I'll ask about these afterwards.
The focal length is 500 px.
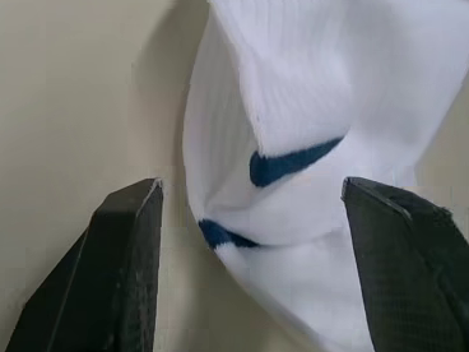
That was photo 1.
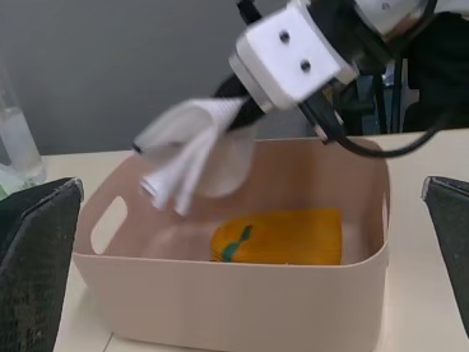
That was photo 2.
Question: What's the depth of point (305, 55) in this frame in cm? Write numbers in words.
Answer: twenty-eight centimetres

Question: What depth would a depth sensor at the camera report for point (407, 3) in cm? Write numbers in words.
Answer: twenty-nine centimetres

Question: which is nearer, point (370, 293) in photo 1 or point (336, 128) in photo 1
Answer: point (370, 293) in photo 1

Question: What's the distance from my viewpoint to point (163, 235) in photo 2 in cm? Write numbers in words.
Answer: fifty-two centimetres

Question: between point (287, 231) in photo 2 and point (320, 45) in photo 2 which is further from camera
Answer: point (287, 231) in photo 2

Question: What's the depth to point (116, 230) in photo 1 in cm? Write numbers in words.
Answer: seven centimetres

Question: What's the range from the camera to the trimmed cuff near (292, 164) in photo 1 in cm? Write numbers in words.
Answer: ten centimetres

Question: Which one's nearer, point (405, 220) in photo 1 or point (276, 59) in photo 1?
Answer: point (405, 220) in photo 1

